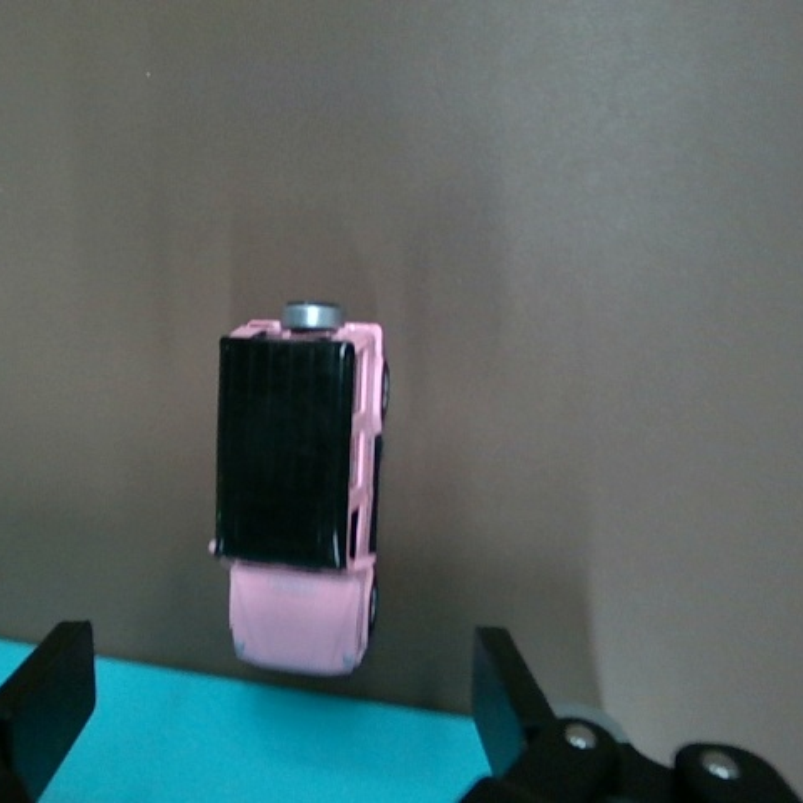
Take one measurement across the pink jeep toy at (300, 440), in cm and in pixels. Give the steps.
Real span ≈ 9.5 cm
Endpoints: (291, 670), (306, 304)
Apparent span = sqrt((306 - 291)^2 + (670 - 304)^2) = 366 px
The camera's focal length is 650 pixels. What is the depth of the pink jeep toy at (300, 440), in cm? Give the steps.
Distance = focal length * real span / apparent span = 650 * 9.5 / 366 = 16.9 cm
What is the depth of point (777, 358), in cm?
17.6
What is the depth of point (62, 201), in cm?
20.8
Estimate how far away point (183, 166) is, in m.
0.200
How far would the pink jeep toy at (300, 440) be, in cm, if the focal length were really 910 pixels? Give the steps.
Distance = focal length * real span / apparent span = 910 * 9.5 / 366 = 23.6 cm
